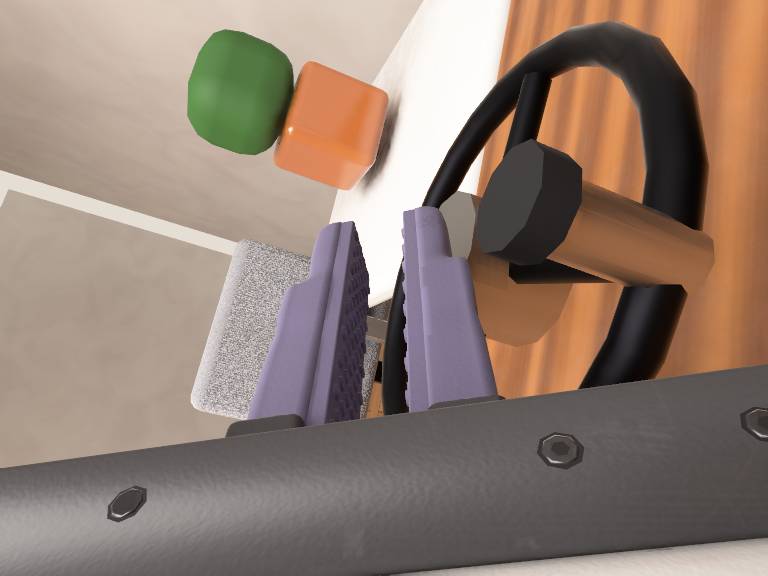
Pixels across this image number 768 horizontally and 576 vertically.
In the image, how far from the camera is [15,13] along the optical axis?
193.1cm

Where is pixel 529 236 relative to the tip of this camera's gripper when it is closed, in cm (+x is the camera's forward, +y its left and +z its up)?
(-6.0, -2.4, -0.3)

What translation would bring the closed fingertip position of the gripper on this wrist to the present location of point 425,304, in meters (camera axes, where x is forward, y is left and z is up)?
(-0.046, -0.008, -0.015)

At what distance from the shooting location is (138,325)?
175.34 inches

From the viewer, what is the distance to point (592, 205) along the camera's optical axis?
9.6cm

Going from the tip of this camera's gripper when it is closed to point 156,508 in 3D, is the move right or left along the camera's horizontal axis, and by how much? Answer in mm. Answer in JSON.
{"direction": "left", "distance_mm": 27}

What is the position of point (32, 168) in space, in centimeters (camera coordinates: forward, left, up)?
(343.9, 223.4, 75.9)

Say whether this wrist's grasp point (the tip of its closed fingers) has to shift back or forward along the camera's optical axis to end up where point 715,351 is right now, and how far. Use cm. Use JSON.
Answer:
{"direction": "forward", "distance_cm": 8.9}

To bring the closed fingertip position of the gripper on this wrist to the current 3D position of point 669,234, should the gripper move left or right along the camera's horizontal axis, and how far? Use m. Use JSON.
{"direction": "right", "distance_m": 0.053}

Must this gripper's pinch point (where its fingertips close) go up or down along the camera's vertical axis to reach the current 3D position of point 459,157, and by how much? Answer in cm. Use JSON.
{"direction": "up", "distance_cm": 4.4}

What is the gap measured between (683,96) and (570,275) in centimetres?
4.6

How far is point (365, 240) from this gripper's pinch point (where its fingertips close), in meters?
0.811

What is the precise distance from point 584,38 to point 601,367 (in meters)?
0.099

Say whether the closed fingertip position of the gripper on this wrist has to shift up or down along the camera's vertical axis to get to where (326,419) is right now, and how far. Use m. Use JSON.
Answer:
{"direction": "down", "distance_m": 0.033}

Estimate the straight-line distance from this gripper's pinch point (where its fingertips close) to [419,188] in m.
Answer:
0.614

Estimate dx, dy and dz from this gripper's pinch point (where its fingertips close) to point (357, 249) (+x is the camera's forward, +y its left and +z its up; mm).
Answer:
(-11, 7, -2)

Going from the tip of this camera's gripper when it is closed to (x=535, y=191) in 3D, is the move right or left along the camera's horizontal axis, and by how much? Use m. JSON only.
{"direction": "right", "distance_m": 0.025}

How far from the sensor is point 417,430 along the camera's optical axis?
0.211 ft

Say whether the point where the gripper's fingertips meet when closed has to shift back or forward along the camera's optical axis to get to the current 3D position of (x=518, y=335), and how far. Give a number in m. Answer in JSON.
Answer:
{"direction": "forward", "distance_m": 0.020}

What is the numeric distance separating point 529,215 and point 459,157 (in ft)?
0.483
